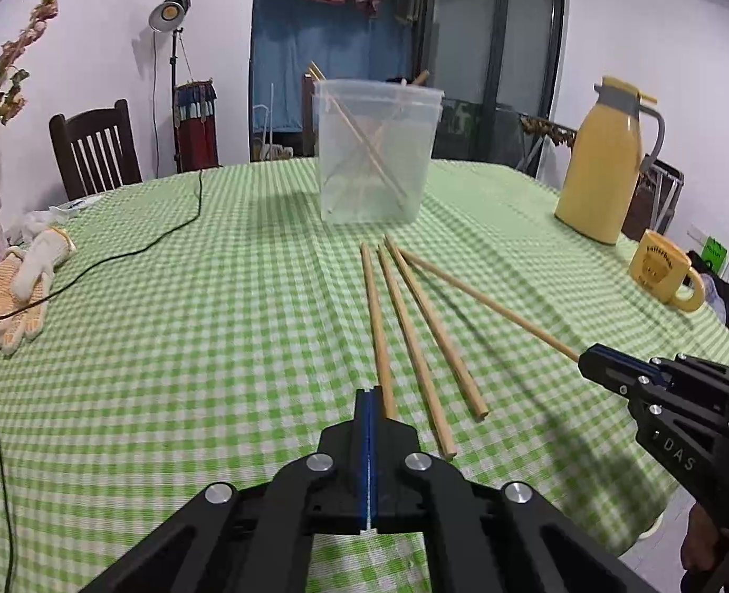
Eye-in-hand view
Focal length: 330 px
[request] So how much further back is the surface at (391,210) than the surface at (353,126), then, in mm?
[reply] 76
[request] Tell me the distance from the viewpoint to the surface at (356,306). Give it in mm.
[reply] 260
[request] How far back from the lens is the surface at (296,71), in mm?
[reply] 2461
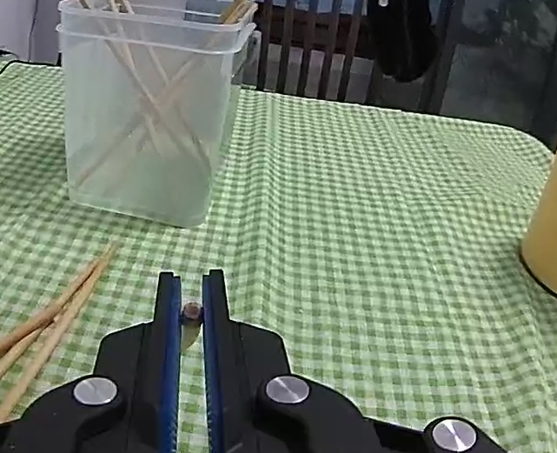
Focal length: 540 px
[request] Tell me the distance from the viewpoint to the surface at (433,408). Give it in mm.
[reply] 320
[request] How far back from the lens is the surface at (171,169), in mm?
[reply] 423
